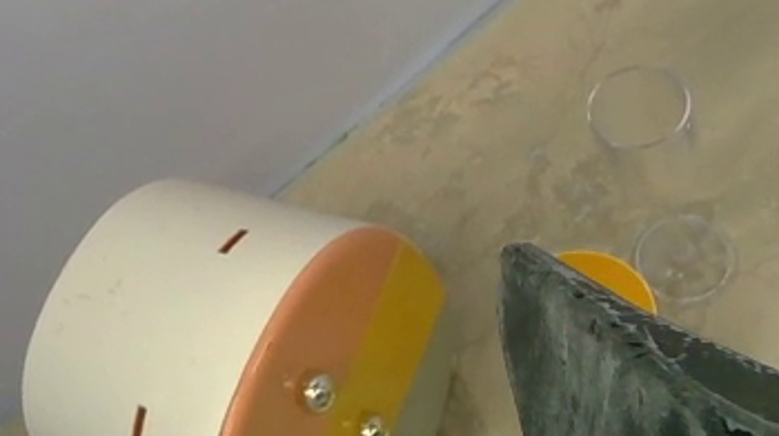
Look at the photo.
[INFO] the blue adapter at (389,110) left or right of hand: Blue adapter not visible
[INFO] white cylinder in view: 1
